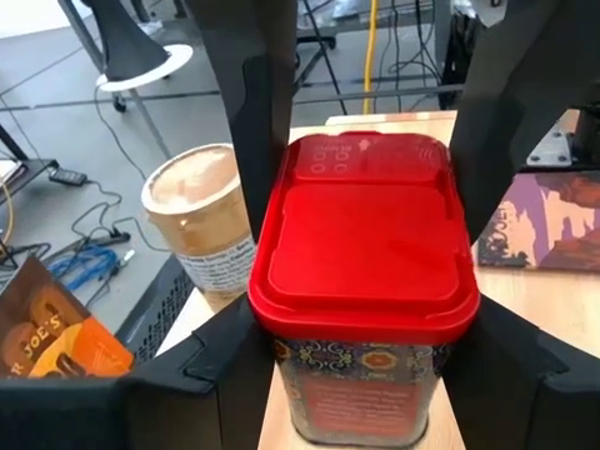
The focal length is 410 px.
The lateral offset of the tan-lidded jar near 201,213 from the gripper fingertips is 94 millimetres left.
From the lens, the tan-lidded jar near 201,213 is about 286 millimetres away.
The straight-line distance between the gripper tips and the red tin near 363,269 is 32 millimetres.
